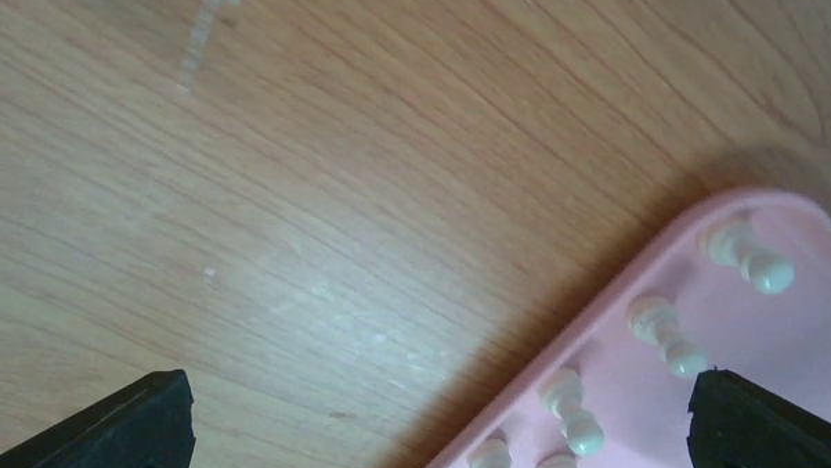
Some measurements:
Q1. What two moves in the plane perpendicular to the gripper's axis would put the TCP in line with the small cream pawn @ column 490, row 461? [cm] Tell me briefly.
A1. Shift 1.7 cm to the right and 8.8 cm down.

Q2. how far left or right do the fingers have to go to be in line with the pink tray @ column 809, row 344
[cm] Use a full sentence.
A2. Measured left/right from the fingertips, the pink tray @ column 809, row 344 sits 14.0 cm to the right.

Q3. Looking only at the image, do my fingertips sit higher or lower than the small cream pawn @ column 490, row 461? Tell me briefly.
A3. In the image, the fingertips appear higher than the small cream pawn @ column 490, row 461.

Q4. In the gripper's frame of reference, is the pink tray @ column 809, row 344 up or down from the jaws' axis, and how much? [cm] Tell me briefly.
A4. Move 6.1 cm down.

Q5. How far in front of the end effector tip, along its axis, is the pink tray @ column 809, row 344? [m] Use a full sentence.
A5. The approach-axis offset between the TCP and the pink tray @ column 809, row 344 is 0.092 m.

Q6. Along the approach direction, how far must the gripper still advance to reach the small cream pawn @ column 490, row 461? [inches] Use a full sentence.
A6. The forward distance from the fingertips along the tool axis to the small cream pawn @ column 490, row 461 is 2.4 in.

